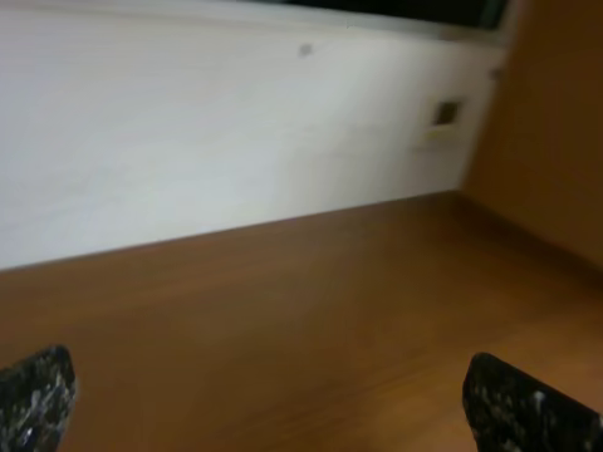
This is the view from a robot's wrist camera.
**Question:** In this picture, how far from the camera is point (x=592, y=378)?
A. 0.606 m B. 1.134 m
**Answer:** A. 0.606 m

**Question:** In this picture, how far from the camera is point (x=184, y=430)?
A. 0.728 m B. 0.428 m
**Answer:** B. 0.428 m

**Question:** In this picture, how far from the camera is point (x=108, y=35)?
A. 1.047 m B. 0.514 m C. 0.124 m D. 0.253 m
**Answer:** B. 0.514 m

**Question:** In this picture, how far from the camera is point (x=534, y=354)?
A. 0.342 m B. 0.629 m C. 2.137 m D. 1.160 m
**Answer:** B. 0.629 m

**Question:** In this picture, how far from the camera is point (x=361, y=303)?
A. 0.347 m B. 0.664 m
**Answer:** B. 0.664 m

